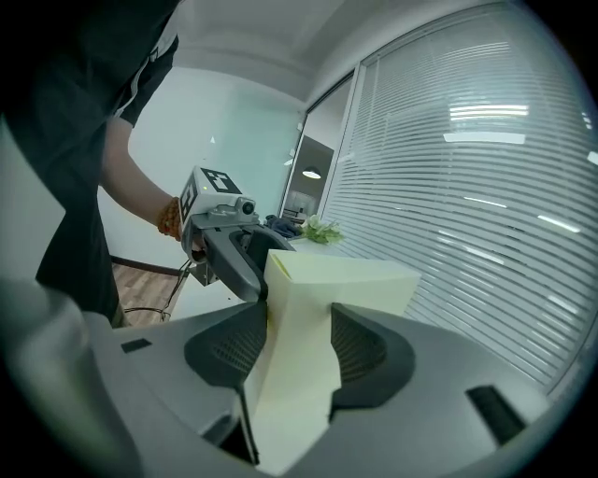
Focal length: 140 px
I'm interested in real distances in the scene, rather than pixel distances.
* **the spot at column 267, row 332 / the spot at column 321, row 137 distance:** 2052 millimetres
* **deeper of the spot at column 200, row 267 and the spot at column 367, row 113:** the spot at column 367, row 113
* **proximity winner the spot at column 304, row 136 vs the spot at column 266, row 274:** the spot at column 266, row 274
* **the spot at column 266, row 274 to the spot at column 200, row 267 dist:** 140 millimetres
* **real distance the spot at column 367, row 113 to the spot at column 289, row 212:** 1387 millimetres
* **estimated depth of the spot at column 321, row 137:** 1594 millimetres
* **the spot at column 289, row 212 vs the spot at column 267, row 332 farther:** the spot at column 289, row 212
